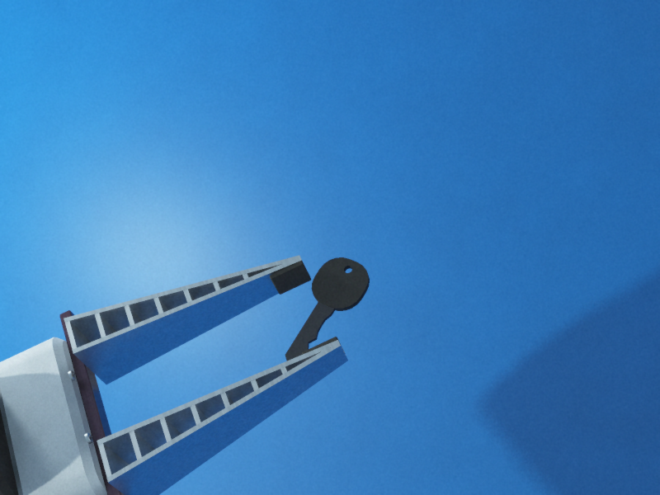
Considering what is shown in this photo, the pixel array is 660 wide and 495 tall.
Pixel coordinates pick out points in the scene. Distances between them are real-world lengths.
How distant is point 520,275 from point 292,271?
0.323 m

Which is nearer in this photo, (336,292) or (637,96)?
(336,292)

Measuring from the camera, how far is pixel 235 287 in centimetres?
47.2

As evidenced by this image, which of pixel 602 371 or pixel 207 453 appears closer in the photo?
pixel 207 453

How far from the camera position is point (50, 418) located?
0.453 metres

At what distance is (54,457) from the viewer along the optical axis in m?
0.442

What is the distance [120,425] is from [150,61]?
1.152ft

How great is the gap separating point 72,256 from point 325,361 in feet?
1.694

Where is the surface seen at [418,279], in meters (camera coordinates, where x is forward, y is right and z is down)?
(0.782, 0.069, 0.025)

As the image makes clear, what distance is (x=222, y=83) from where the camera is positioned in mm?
919

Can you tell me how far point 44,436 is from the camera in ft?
1.471

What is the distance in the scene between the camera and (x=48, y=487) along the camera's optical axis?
435mm

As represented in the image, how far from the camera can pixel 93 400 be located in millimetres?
465

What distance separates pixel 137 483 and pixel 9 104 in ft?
2.167

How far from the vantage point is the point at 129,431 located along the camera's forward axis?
17.27 inches

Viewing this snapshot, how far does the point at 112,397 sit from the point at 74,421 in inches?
15.76

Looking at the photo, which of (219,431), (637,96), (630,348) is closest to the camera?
(219,431)

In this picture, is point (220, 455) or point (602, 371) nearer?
point (602, 371)

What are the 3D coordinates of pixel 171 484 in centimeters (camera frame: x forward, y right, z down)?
(45.8, -7.3, 10.9)

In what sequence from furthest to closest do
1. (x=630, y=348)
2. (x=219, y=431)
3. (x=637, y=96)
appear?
(x=637, y=96) > (x=630, y=348) > (x=219, y=431)

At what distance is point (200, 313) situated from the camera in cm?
47.8

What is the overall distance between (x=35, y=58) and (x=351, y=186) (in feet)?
1.285

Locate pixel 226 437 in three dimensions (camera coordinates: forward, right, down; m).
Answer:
(0.453, -0.047, 0.086)
